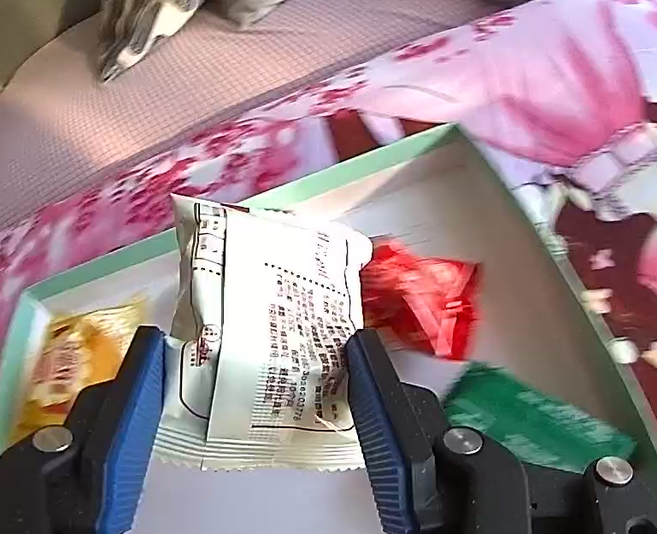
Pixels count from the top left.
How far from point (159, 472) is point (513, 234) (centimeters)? around 20.1 centimeters
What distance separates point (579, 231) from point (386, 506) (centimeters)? around 20.2 centimeters
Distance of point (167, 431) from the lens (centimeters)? around 11.4 centimeters
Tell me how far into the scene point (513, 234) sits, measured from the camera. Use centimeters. around 24.1 centimeters
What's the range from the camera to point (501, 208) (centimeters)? around 25.0 centimeters
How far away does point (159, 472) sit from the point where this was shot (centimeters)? around 22.7 centimeters
